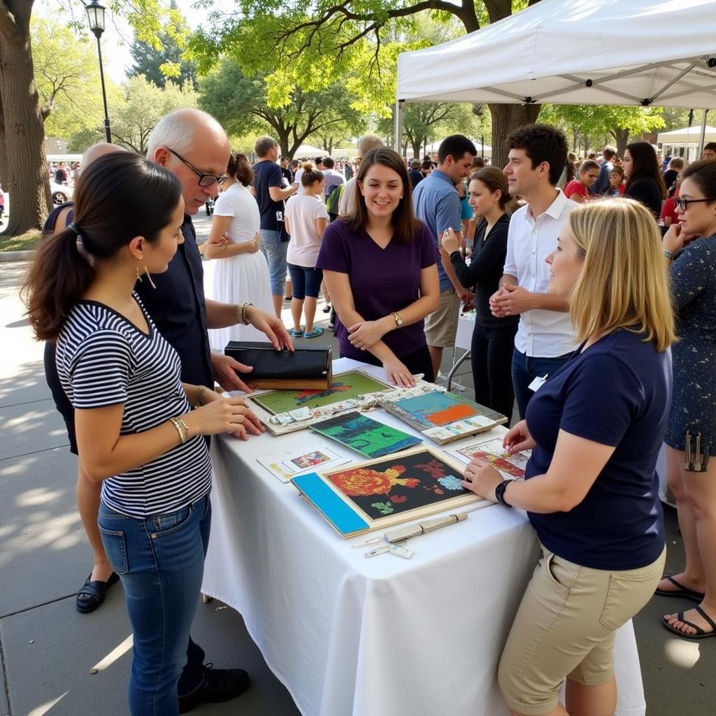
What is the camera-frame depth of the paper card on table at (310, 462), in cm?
168.9
